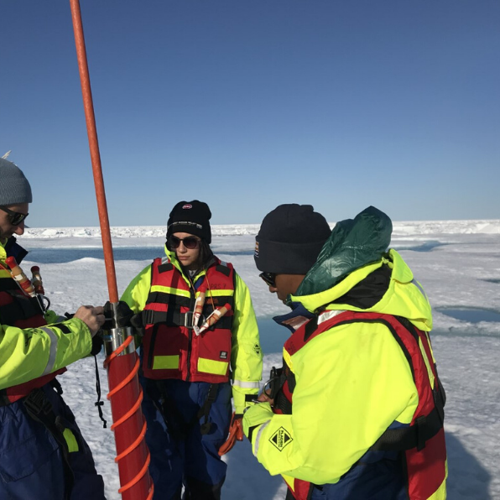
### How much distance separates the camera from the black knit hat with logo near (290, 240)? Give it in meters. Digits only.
1.609

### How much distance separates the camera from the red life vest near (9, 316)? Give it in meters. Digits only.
1.519

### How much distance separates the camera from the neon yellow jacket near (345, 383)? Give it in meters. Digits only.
1.143

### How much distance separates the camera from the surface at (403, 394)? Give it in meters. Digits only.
1.135

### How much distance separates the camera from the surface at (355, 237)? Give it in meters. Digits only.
1.277

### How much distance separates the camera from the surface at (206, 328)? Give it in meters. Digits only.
2.299

